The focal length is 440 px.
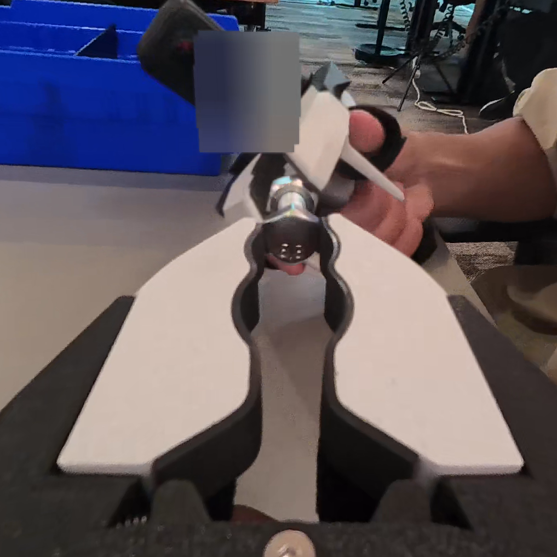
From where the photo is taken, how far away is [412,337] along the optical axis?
84 mm

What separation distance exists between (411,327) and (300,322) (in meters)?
0.194

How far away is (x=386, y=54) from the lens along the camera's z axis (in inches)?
137.81

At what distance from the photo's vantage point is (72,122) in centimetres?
37.1

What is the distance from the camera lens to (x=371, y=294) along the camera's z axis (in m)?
0.094

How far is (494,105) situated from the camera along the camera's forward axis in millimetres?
2585

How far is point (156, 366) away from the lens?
0.262ft

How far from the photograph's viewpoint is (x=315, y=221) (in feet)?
0.417

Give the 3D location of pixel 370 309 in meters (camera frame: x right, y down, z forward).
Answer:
(0.019, 0.006, 0.091)

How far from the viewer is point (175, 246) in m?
0.331

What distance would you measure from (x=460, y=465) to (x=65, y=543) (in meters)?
0.053

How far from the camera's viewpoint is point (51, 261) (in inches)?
12.20

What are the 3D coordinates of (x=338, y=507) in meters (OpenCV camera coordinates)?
(0.027, 0.099, 0.197)

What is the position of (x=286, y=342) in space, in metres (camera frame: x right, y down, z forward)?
(0.006, 0.037, 0.267)
